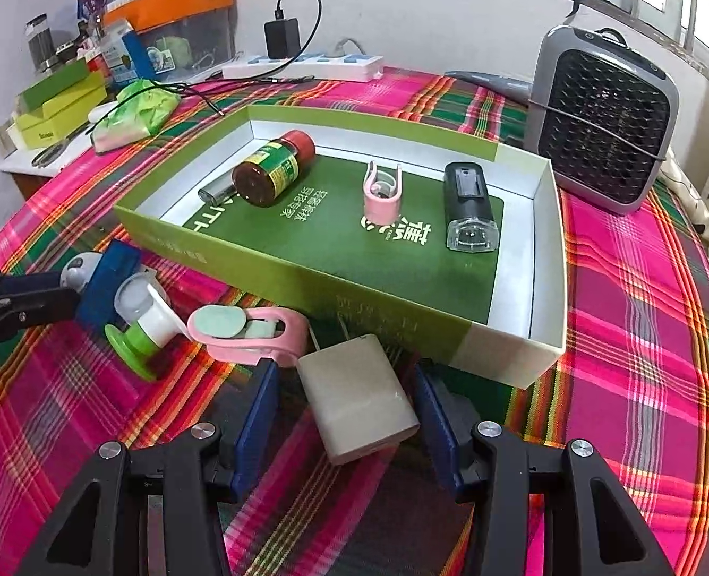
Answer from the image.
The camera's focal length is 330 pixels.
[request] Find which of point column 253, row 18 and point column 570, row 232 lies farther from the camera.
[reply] Point column 253, row 18, by depth.
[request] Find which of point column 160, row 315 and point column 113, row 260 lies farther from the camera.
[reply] Point column 113, row 260, by depth.
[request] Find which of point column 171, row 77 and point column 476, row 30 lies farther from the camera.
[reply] Point column 171, row 77, by depth.
